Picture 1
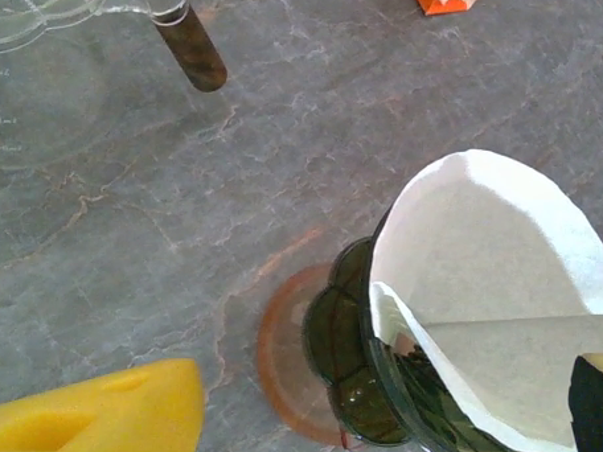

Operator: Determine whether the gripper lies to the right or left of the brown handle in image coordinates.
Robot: right
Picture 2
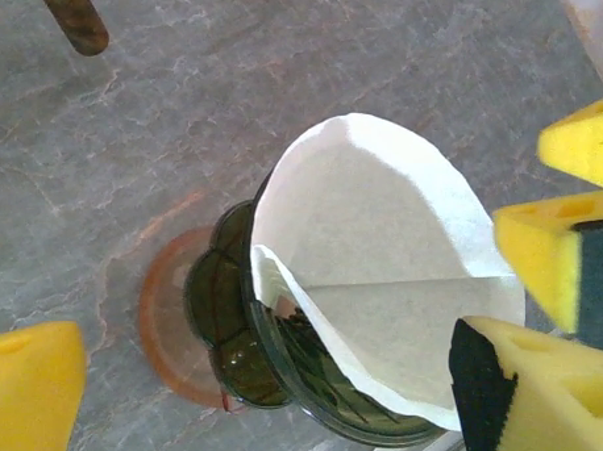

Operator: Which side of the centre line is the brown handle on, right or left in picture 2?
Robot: left
